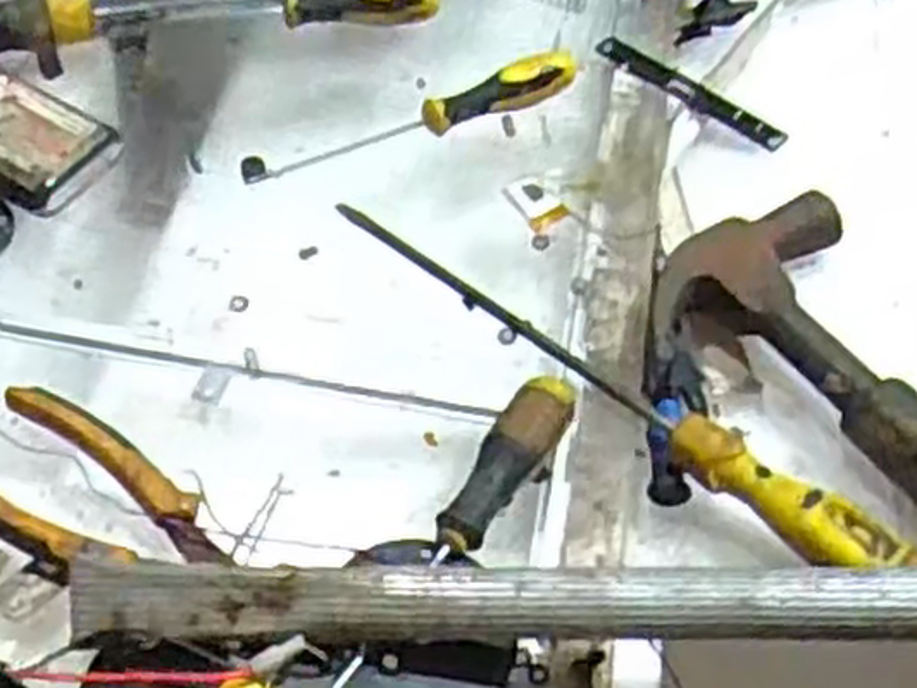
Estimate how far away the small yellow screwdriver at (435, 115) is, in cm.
60.7
